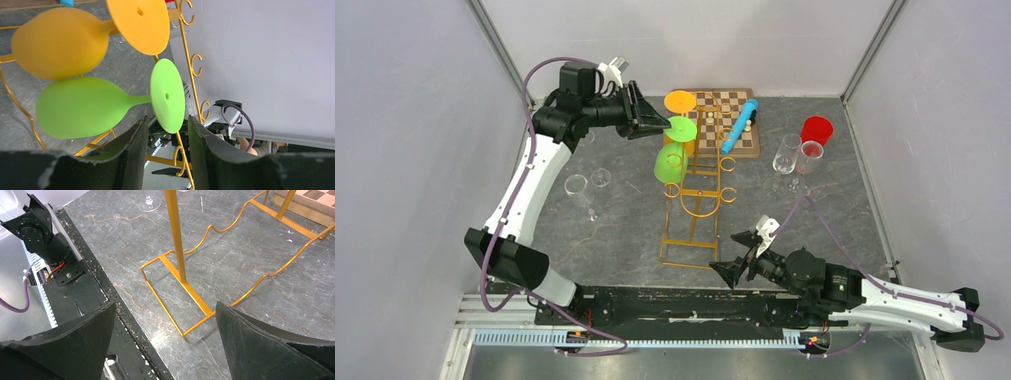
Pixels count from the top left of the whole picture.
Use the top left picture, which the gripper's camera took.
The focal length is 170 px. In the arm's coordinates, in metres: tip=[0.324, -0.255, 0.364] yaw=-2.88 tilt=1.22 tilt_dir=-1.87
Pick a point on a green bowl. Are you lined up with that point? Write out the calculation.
Green bowl: at (79, 107)
Going straight down, the gripper lands at: (112, 113)
Offset right in the picture ≈ -0.023 m
Offset up in the picture ≈ 0.007 m
Picture right, in the arm's axes = (cos(yaw), sin(yaw)) = (cos(-2.88), sin(-2.88)) = (-0.966, -0.259)
Picture up, in the arm's axes = (-sin(yaw), cos(yaw)) = (0.259, -0.966)
Move = offset right × picture right + offset up × picture up = -0.023 × (-0.966, -0.259) + 0.007 × (0.259, -0.966) = (0.024, -0.001) m
New position = tip + move = (0.324, -0.255) + (0.024, -0.001) = (0.348, -0.256) m
Distance to move = √(0.024² + (-0.001)²) = 0.024 m
Lined up (within 0.02 m)? 0.024 ≥ 0.02, so no
